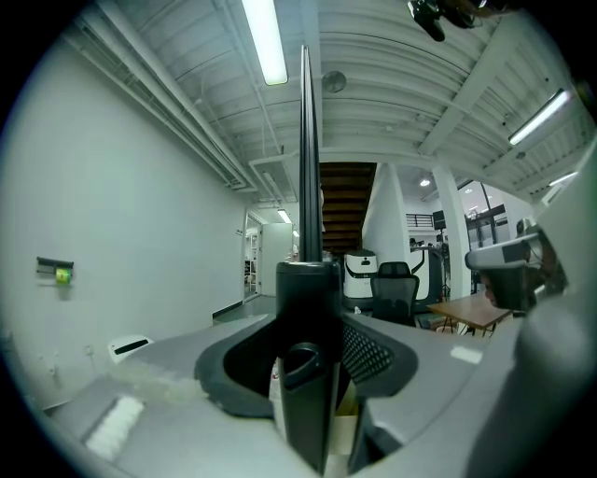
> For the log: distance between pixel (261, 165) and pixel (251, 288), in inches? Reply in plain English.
Taking depth into account, pixel (261, 165) and pixel (251, 288) are 113.2 in apart.
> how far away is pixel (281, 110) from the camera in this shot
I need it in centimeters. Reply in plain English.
In camera coordinates, pixel (281, 110) has a depth of 128.5 cm.
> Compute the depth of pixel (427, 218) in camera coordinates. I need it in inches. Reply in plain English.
Pixel (427, 218) has a depth from the camera of 166.1 in.
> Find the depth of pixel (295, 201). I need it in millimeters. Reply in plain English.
Seen from the camera, pixel (295, 201) lies at a depth of 3144 mm.
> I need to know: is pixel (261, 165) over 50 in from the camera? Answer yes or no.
yes
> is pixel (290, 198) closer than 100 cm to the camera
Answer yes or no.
no
